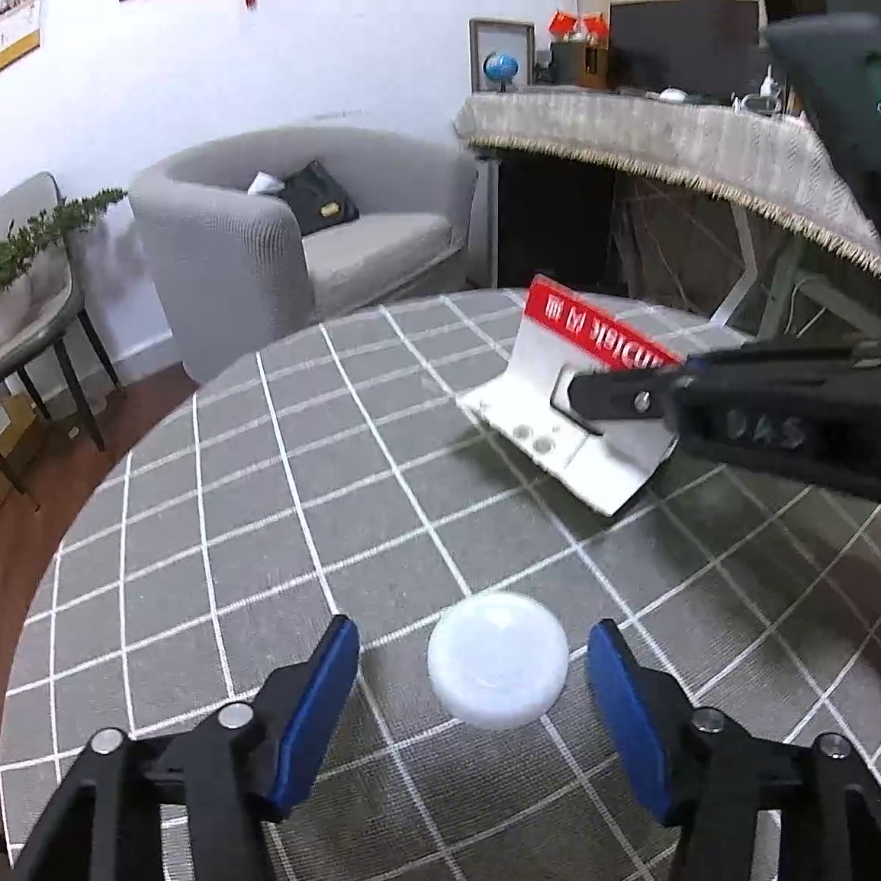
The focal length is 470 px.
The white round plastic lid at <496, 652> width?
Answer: 1.5 inches wide.
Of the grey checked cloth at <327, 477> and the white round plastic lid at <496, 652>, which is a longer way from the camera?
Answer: The grey checked cloth is farther.
